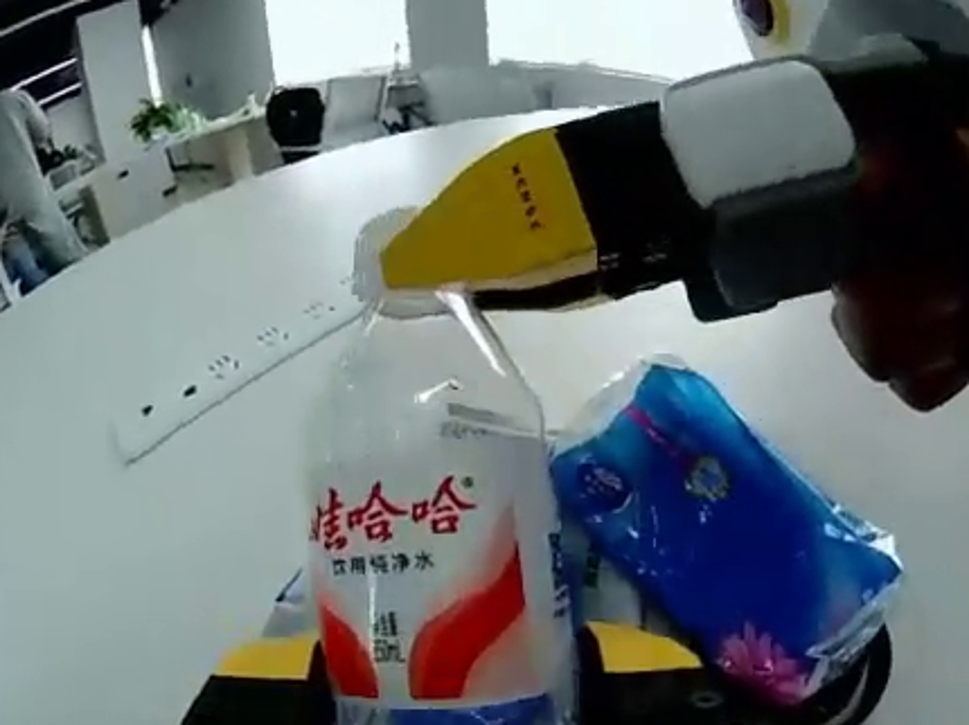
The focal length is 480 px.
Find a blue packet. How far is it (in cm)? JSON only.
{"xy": [771, 577], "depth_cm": 13.1}
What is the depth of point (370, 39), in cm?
238.2
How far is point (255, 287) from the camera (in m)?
0.38
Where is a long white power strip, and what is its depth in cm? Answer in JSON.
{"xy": [145, 422], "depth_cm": 26.6}
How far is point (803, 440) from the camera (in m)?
0.22
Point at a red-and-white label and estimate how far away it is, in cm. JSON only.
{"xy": [440, 600], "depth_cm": 8.3}
